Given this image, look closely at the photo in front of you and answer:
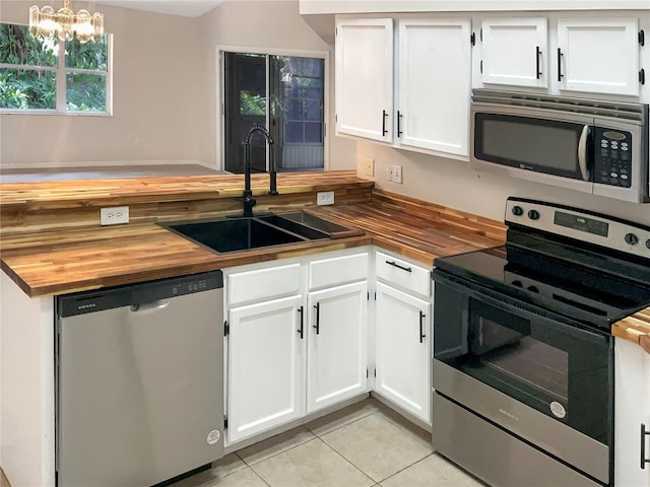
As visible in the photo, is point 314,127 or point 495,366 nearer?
point 495,366

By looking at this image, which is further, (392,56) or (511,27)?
(392,56)

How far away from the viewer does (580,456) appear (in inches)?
74.0

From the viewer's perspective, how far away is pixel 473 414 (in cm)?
226

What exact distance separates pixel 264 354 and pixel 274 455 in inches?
17.6

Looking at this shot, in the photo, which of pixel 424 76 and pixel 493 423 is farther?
pixel 424 76

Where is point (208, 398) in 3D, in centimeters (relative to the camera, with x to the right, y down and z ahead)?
(-43, 57, 227)

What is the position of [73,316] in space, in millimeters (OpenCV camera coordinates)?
(-781, 226, 1904)

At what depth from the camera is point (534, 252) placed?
2.45 m

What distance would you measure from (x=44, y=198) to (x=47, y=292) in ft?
2.23

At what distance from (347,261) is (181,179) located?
1054 millimetres

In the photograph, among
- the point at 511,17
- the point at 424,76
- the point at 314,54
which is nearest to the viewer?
the point at 511,17

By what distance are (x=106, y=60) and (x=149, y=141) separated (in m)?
1.31

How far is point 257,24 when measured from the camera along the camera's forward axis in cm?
732

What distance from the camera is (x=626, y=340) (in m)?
1.73

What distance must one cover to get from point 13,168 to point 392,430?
25.6 feet

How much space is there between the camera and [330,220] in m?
2.92

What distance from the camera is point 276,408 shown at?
8.20ft

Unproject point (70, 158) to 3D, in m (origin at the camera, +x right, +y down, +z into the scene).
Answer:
(-3.80, -1.27, 9.16)

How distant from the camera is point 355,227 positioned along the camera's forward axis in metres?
2.79

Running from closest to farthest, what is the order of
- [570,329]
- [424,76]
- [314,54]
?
[570,329], [424,76], [314,54]

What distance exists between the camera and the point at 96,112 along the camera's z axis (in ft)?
30.2

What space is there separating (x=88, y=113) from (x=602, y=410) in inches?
348
